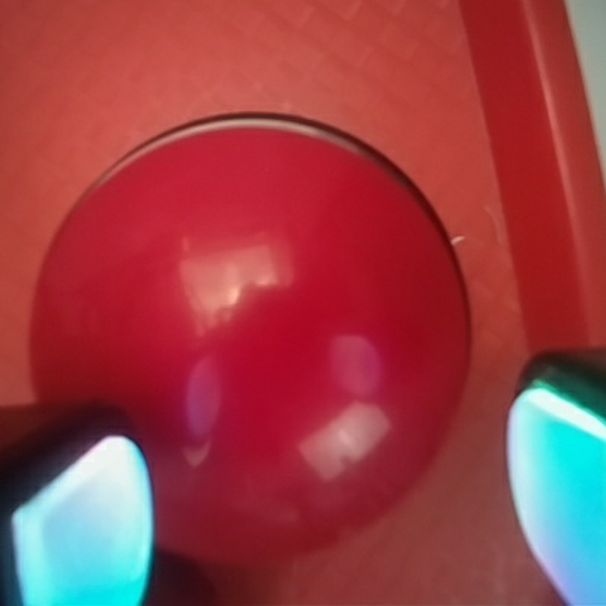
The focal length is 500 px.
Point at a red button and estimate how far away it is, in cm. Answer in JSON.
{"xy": [254, 338], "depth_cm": 7.4}
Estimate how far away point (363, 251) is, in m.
0.078
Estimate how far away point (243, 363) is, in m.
0.075
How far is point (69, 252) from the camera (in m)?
0.075
